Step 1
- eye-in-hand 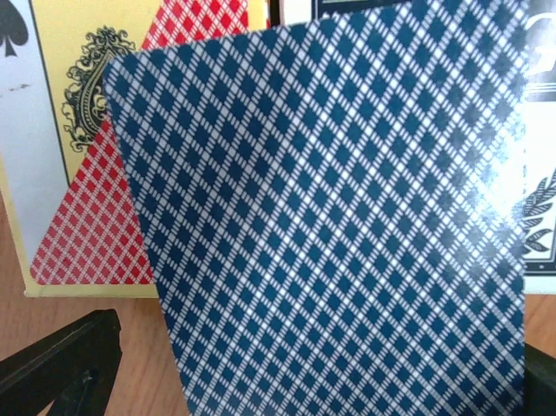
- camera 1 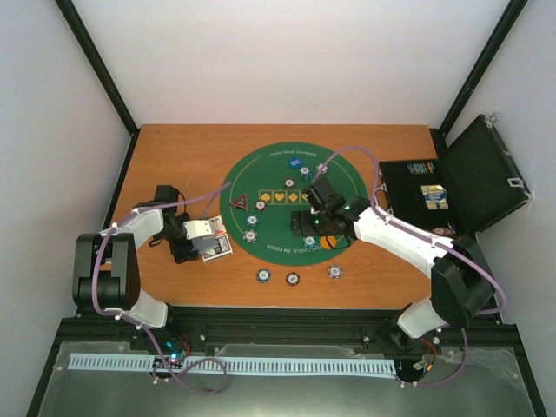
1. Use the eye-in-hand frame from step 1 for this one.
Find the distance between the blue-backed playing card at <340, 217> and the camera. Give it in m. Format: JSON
{"answer_m": 0.055}
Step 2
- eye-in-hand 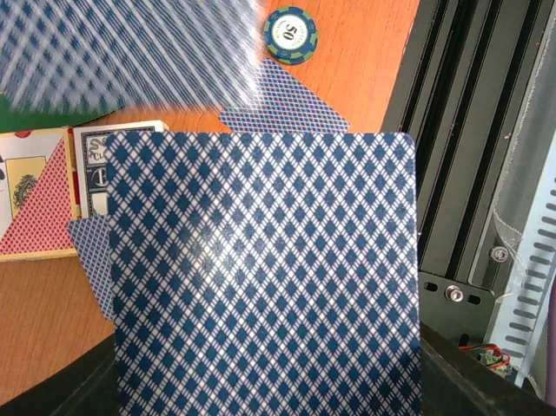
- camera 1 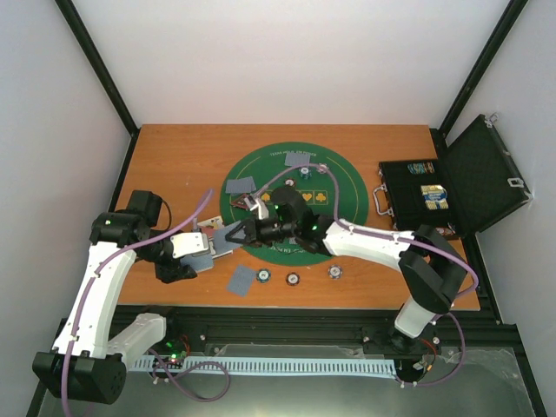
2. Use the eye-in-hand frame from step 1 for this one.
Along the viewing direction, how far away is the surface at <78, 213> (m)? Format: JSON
{"answer_m": 0.077}
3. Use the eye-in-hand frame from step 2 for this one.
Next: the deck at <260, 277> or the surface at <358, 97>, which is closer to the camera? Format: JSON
{"answer": "deck at <260, 277>"}
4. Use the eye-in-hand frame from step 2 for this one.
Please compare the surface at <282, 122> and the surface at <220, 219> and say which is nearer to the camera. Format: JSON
{"answer": "surface at <220, 219>"}
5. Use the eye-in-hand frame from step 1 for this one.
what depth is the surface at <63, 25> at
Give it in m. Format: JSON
{"answer_m": 0.068}
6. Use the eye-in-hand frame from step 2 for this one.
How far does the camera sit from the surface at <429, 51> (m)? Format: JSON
{"answer_m": 0.268}
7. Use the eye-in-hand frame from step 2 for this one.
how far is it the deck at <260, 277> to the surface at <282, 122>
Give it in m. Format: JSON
{"answer_m": 0.212}
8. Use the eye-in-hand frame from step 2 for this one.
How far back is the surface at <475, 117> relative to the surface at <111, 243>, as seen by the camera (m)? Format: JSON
{"answer_m": 0.204}
